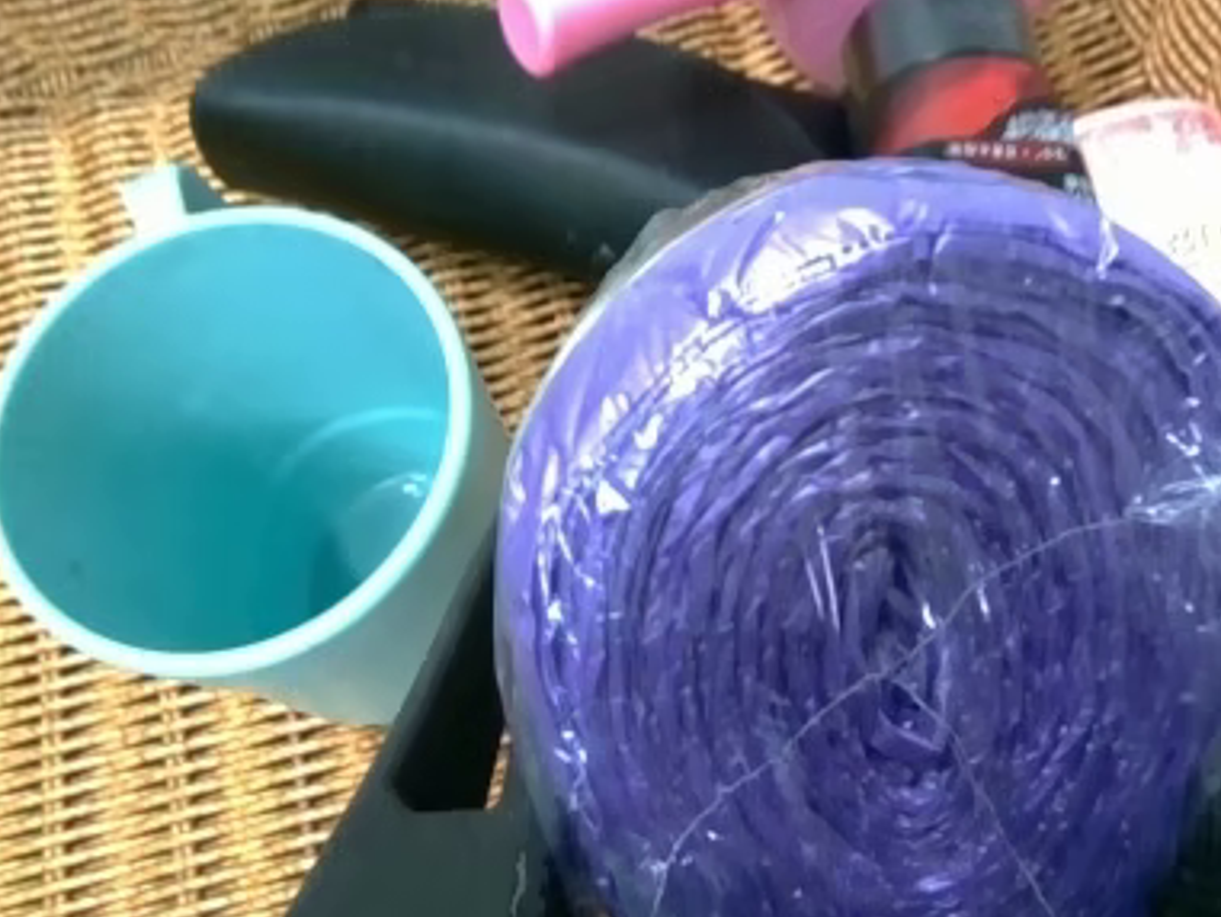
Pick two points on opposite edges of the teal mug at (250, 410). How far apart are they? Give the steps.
Physical span: about 7.8 cm
Edges: (184, 680), (300, 213)
Apparent span = sqrt((300 - 184)^2 + (680 - 213)^2) = 481 px
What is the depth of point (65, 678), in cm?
24.7
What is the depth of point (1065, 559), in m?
0.075
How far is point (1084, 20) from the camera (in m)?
0.303
